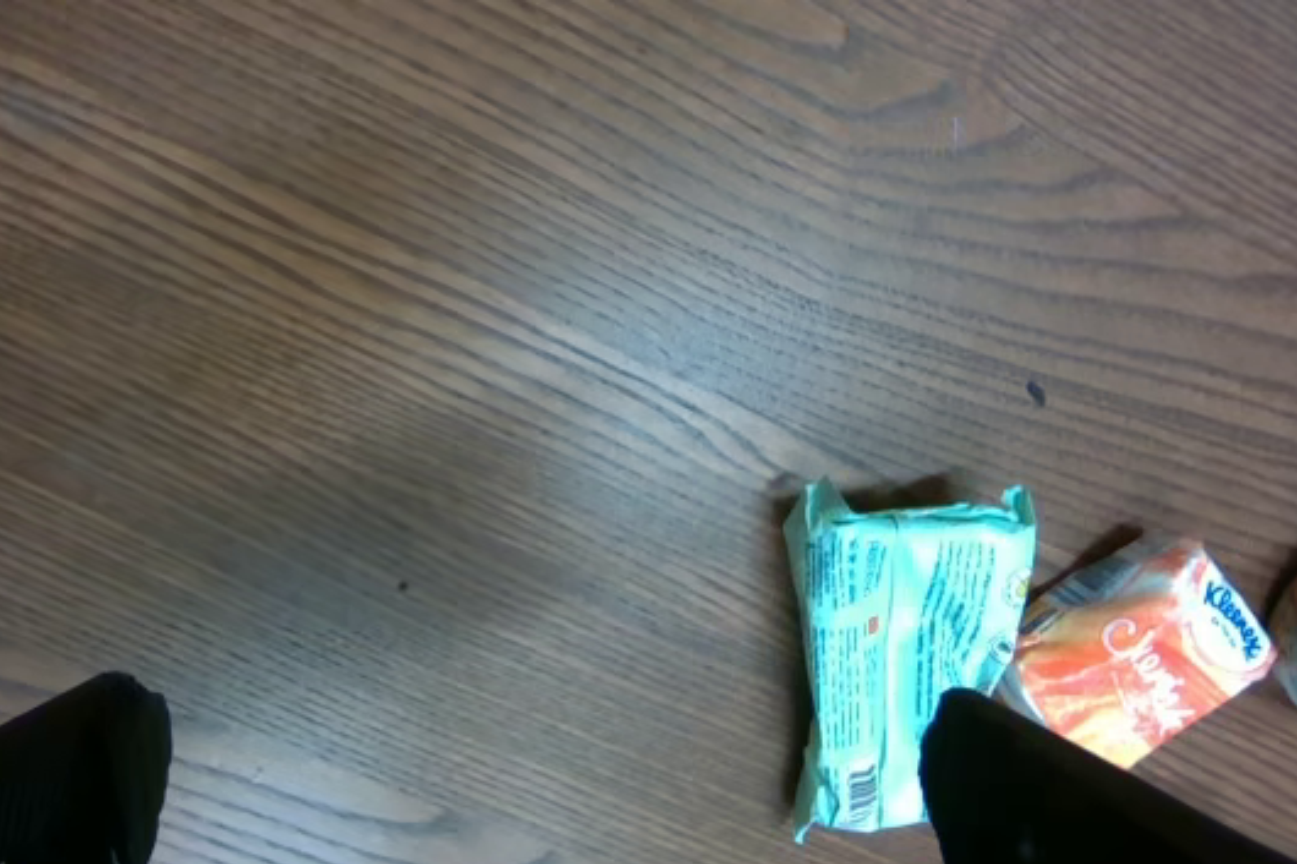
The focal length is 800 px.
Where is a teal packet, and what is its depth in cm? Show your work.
Location: (914, 576)
Edges: (806, 661), (1012, 652)
Apparent size = sqrt((1012 - 806)**2 + (661 - 652)**2) = 206 px
True size ~ 6.1 cm
Distance from the camera = focal length * true size / apparent size = 800 * 6.1 / 206 = 23.7 cm
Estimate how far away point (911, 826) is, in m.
0.280
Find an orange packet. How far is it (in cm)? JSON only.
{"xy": [1141, 647], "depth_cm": 24.5}
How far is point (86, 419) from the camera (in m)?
0.242
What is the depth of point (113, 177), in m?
0.234
